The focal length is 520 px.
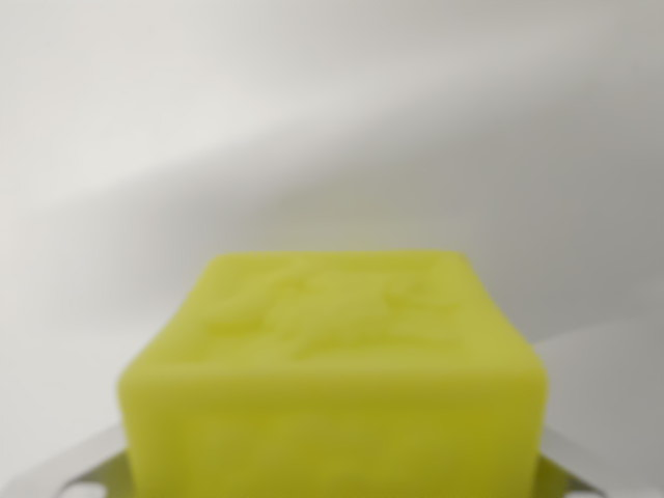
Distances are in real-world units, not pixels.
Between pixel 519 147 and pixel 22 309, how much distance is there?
152mm

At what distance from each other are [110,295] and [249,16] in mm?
89

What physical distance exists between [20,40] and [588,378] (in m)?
0.19

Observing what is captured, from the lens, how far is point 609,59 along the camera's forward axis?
0.452 feet

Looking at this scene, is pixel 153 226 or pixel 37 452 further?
pixel 37 452

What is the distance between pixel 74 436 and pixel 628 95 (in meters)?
0.19

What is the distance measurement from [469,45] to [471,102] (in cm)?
1.4

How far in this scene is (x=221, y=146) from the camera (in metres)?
0.14

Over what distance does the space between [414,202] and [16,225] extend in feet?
0.37

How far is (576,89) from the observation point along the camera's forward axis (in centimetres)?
14.0

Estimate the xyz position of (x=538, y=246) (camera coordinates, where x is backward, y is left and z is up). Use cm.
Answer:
(-15.2, -5.7, 0.1)

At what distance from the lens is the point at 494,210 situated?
0.15 metres

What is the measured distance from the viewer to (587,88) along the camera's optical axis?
14.0cm

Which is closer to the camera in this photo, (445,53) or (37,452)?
(445,53)

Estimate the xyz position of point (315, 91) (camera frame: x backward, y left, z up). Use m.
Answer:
(-0.140, 0.007, 0.042)

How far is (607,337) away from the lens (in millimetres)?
160

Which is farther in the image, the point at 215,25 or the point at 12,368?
the point at 12,368

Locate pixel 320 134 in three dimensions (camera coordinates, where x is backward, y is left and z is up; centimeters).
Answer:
(-14.4, 0.6, 3.2)

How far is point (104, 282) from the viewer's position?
156 millimetres

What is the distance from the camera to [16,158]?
0.15 m

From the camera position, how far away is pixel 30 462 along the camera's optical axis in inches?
6.87
